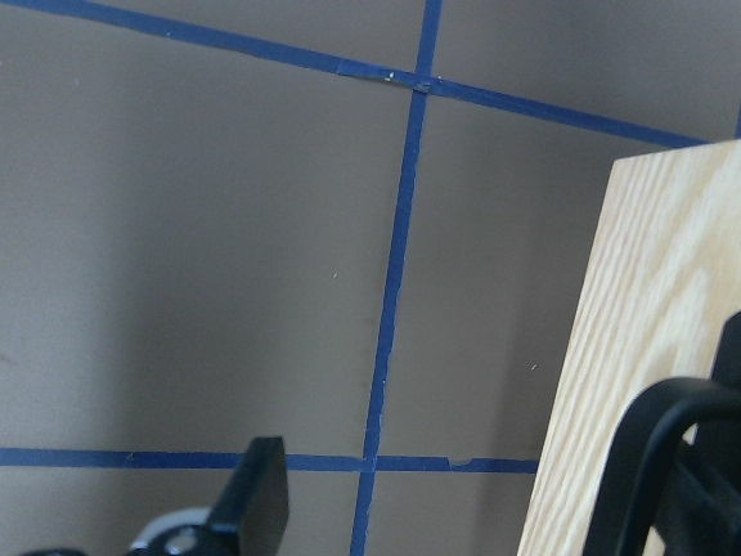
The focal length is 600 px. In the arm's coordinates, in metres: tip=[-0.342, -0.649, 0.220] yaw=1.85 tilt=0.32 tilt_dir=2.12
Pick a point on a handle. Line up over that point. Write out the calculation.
Handle: pixel (643, 488)
Going straight down, the gripper lands at: (339, 330)
Error right in the image ~ 0.027 m
Error up in the image ~ 0.003 m
Image right, in the arm's axes = (cos(yaw), sin(yaw)) = (cos(1.85), sin(1.85)) = (-0.276, 0.961)
Image up, in the arm's axes = (-sin(yaw), cos(yaw)) = (-0.961, -0.276)
Move = error right * image right + error up * image up = 0.027 * (-0.276, 0.961) + 0.003 * (-0.961, -0.276) = (-0.010, 0.025) m
Target = tip + move = (-0.342, -0.649) + (-0.010, 0.025) = (-0.352, -0.624) m
Distance to move = sqrt((-0.010)**2 + 0.025**2) = 0.027 m
Already lined up (within 0.02 m)? 0.027 >= 0.02, so no
